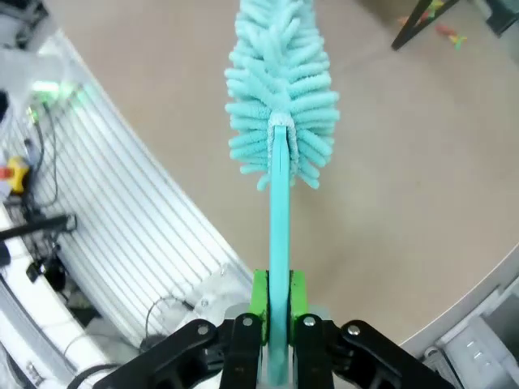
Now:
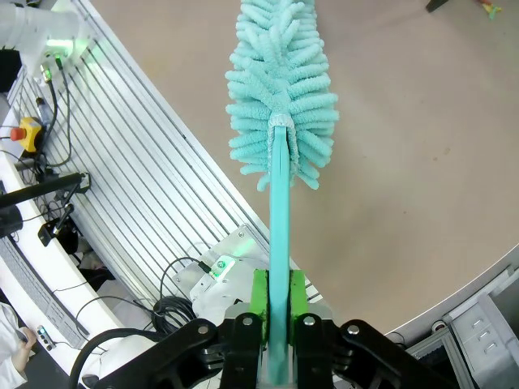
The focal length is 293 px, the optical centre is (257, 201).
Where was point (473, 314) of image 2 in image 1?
[465, 336]
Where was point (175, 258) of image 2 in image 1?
[159, 297]
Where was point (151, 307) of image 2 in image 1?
[137, 345]
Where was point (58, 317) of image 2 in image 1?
[46, 353]
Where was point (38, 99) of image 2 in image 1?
[26, 140]
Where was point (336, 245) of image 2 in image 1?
[312, 281]
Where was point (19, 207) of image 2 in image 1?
[7, 245]
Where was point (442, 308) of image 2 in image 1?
[433, 332]
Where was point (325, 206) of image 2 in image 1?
[299, 244]
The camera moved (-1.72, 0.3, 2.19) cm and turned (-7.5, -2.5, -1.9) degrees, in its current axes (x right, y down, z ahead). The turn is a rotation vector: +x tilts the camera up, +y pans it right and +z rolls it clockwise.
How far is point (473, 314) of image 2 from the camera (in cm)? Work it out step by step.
In image 1: (465, 336)
Lens distortion: too large to triangulate
Depth: about 117.4 cm
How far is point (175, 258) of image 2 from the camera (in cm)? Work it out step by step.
In image 1: (159, 297)
Lens distortion: too large to triangulate
Depth: about 66.6 cm
